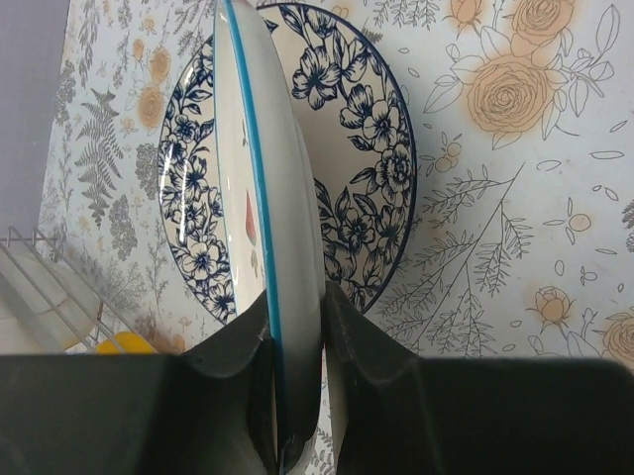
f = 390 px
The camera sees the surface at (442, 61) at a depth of 223 millimeters.
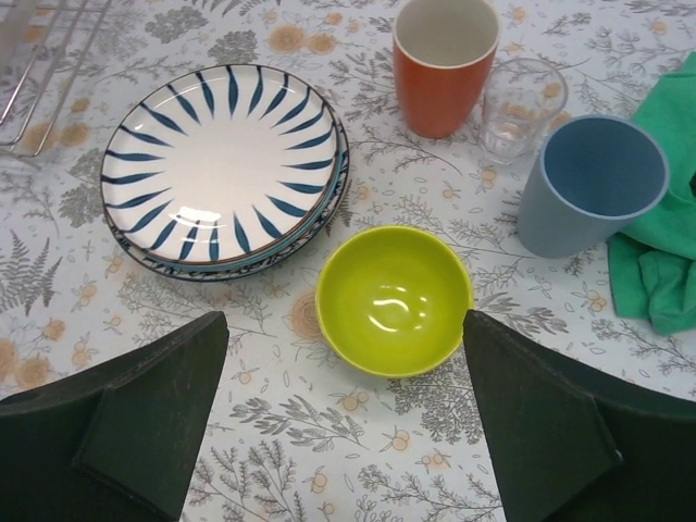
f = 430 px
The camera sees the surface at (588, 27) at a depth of 437 millimeters.
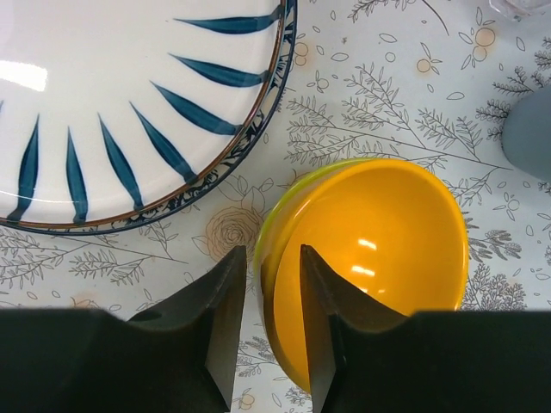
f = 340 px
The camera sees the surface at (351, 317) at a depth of 73 millimeters.
